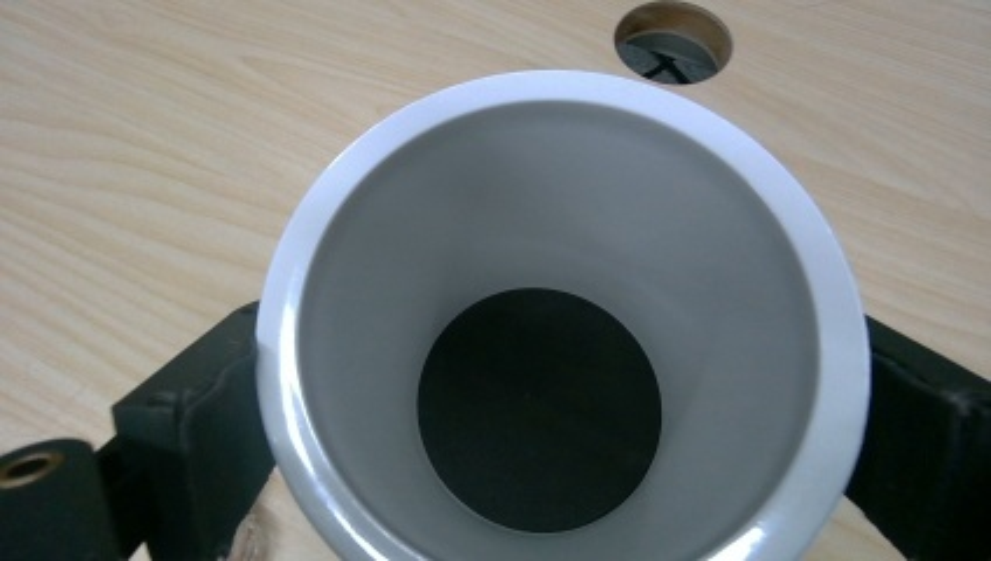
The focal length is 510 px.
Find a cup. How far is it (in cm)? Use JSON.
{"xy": [562, 316], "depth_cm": 13.5}
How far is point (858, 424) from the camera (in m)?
0.062
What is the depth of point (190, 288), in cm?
18.3
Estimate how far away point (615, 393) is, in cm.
12.5
